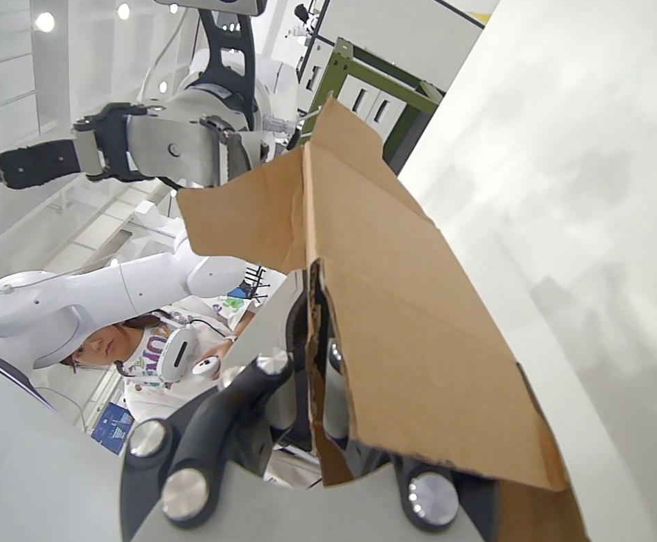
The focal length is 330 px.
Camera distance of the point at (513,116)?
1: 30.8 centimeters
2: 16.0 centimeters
1

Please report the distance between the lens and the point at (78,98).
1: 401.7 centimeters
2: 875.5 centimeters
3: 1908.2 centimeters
1

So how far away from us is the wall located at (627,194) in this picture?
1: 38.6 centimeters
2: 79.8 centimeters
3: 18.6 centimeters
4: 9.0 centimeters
3

